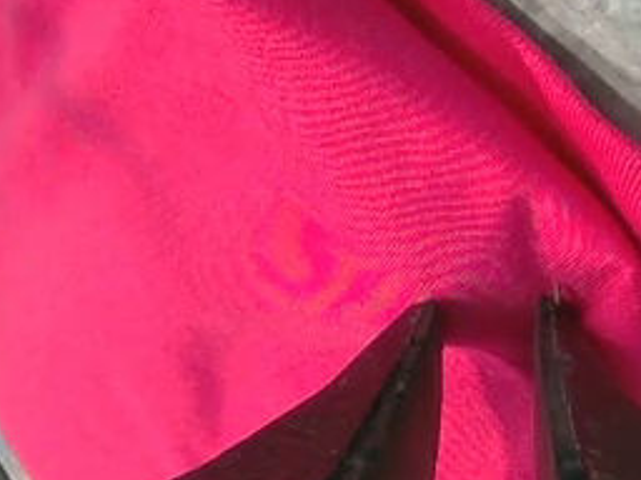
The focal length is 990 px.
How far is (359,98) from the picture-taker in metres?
0.143

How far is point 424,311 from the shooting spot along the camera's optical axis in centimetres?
14.2

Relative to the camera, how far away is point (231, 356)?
19.7cm

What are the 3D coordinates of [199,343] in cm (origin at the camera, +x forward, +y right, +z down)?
(20.3, -2.3, 2.0)

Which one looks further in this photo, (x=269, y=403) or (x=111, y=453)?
(x=111, y=453)

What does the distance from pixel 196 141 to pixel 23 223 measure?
3.29 inches

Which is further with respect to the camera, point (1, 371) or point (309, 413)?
point (1, 371)

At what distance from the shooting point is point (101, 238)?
0.719 feet

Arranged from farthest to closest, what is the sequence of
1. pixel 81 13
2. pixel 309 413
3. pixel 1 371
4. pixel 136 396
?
pixel 1 371 > pixel 136 396 > pixel 81 13 > pixel 309 413

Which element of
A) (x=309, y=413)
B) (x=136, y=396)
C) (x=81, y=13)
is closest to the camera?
(x=309, y=413)

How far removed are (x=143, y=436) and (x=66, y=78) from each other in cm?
8.4

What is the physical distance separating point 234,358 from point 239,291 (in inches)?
0.68

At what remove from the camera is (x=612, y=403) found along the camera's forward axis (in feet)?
0.324

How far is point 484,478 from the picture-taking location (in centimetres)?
15.8

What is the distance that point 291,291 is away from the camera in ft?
0.573

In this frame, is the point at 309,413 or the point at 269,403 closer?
the point at 309,413

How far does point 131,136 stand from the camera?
193 mm

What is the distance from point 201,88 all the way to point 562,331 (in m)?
0.077

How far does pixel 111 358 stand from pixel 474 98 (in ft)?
0.411

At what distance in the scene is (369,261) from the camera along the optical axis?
0.510 feet

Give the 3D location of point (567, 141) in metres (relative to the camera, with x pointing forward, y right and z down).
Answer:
(0.134, 0.034, -0.014)

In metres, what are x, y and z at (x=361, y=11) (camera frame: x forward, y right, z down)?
(0.145, 0.006, -0.034)

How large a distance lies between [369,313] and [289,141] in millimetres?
31
